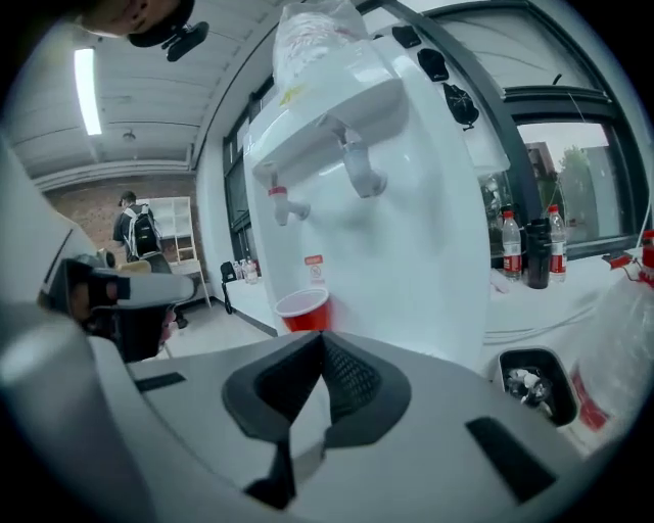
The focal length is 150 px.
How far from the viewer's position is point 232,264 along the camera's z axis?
194.2 cm

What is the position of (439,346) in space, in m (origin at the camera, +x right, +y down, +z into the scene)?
(0.130, 0.102, 0.138)

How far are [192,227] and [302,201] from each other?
323.8 cm

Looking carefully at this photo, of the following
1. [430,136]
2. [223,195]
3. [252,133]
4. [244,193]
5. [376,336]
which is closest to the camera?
[430,136]

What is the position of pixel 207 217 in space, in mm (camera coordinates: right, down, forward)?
(-1625, -559, 1786)

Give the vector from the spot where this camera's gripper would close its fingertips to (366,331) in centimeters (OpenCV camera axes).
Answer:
(6.2, 4.8, 8.8)

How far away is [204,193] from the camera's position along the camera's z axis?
5.947 feet

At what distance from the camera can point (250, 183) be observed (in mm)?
236

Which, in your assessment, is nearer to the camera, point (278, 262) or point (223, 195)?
point (278, 262)

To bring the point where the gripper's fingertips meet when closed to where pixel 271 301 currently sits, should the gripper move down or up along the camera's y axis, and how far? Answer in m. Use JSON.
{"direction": "down", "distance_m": 0.025}

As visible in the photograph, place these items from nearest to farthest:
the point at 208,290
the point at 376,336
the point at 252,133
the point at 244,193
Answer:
the point at 376,336 < the point at 252,133 < the point at 244,193 < the point at 208,290

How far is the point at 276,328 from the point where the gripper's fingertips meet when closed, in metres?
0.196

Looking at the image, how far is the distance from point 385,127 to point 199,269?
283.0 cm

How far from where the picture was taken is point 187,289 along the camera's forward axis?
83.41 inches

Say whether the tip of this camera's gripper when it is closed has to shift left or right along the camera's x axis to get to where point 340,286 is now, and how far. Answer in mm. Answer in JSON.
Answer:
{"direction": "right", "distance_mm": 27}

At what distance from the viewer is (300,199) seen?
0.220 meters

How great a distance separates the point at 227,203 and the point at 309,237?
228.1 cm

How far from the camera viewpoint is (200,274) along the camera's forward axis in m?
2.129

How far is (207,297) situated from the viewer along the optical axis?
6.965 ft

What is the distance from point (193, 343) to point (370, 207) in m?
1.856

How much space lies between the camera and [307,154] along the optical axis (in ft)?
0.650

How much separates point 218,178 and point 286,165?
7.858 feet

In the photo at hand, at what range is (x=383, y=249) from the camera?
0.165m

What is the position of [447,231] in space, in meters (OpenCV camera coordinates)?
(0.108, -0.023, 0.116)

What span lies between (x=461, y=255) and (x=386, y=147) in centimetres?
13.4

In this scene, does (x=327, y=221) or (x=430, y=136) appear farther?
(x=327, y=221)

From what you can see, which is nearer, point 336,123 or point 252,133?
point 336,123
